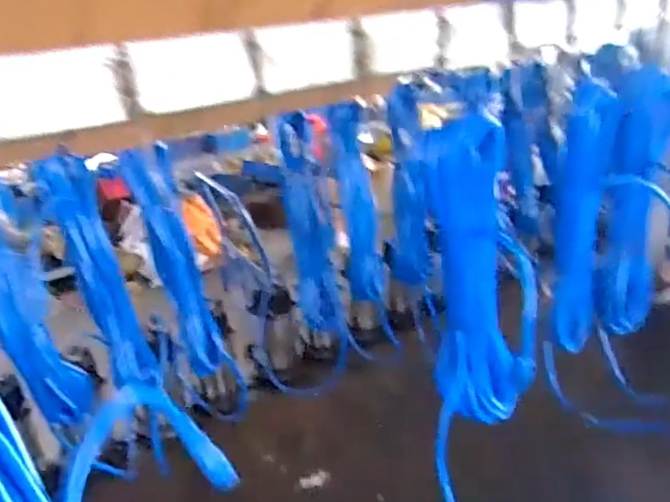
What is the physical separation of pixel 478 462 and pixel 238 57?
41.25 inches

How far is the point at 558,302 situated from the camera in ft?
2.652

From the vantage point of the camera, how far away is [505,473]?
3.952 ft

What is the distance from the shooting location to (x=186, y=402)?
121.4 cm

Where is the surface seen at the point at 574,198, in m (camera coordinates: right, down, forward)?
(0.302, -0.066, 0.746)

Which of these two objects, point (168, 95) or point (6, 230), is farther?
point (6, 230)

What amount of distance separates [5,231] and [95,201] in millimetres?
107

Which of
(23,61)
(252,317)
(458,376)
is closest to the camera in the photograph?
(23,61)

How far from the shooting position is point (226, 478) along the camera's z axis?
1.405ft

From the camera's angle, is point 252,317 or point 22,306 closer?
point 22,306

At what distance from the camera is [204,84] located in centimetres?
47.3

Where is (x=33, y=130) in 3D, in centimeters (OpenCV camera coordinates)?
(-20.8, -8.3, 40.8)

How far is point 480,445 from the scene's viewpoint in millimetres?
1249

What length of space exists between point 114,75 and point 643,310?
0.761 m

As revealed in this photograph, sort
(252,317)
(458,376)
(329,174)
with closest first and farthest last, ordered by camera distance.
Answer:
(458,376)
(329,174)
(252,317)

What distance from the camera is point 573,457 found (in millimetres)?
1102

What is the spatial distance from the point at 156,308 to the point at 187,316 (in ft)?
0.973

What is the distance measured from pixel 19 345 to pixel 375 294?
52.9 cm

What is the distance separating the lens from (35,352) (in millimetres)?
742

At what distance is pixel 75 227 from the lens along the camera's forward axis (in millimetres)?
734

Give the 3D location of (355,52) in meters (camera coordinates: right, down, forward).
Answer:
(0.018, -0.182, 0.542)

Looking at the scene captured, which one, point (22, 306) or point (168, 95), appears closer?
point (168, 95)

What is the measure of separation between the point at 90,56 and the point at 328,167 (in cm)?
52.7
